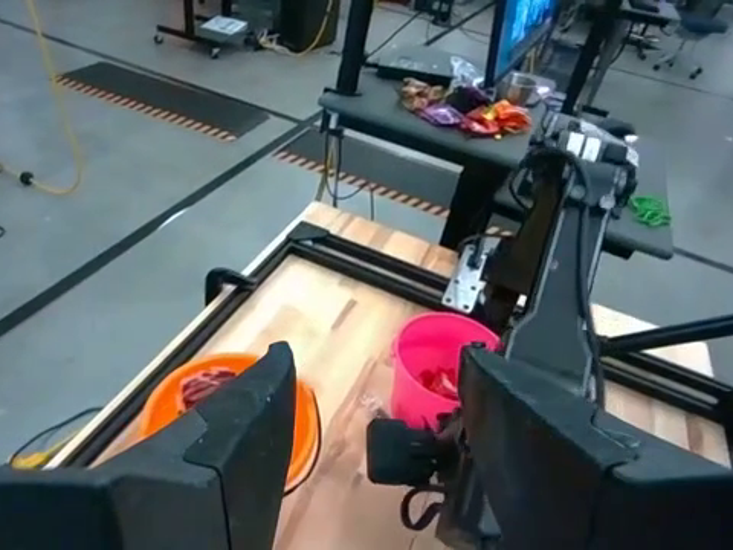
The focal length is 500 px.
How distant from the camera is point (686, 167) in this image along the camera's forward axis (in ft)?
12.35

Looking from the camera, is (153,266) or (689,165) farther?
(689,165)

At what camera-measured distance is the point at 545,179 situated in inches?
18.35

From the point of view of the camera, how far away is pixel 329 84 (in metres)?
4.02

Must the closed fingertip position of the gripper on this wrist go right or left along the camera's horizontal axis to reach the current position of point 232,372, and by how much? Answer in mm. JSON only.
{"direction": "left", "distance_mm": 150}

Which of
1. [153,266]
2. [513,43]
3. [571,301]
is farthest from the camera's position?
[153,266]

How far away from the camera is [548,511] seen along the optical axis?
0.07m

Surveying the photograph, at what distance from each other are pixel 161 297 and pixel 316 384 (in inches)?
56.14

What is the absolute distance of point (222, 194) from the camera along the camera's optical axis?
8.271ft

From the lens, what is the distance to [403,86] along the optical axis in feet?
3.92

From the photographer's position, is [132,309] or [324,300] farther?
[132,309]

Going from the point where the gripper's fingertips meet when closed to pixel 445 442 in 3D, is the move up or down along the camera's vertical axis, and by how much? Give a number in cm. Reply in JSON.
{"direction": "down", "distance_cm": 13.8}

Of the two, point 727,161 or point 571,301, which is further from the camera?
point 727,161

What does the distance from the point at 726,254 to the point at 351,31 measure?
2.77m

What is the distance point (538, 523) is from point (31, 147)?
126.54 inches

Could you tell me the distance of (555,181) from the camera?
0.45 meters

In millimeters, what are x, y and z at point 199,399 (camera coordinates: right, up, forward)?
(-183, -136, 527)

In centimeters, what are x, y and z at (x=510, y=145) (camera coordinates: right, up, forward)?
(30.0, 27.0, 105.8)

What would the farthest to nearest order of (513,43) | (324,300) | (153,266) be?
(153,266) → (513,43) → (324,300)

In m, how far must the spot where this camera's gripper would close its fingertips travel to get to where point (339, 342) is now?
0.65

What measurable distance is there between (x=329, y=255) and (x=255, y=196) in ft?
5.88

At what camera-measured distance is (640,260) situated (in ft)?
8.82

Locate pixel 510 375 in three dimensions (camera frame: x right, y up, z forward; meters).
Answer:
(0.026, -0.018, 0.091)

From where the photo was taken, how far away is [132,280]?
6.362 ft

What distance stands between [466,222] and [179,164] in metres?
2.07

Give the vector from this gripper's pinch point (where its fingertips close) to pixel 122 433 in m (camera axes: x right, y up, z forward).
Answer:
(-0.297, -0.170, 0.464)

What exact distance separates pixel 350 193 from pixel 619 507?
2718 millimetres
